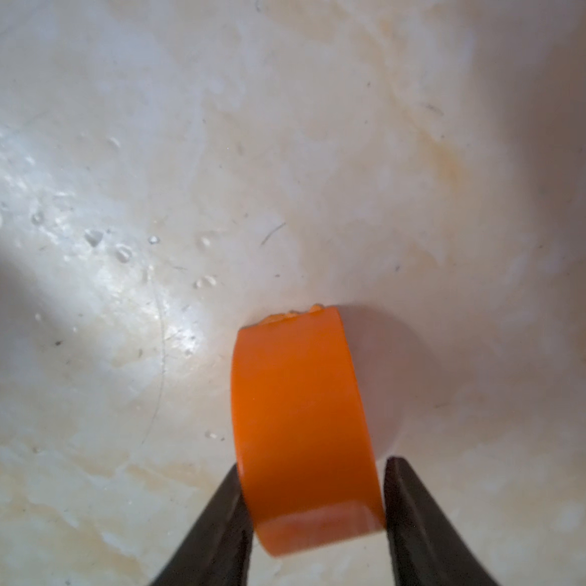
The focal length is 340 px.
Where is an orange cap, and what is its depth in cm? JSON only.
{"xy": [304, 454], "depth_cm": 7.8}
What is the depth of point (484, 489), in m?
0.14
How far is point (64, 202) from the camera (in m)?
0.09
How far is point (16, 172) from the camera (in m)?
0.09
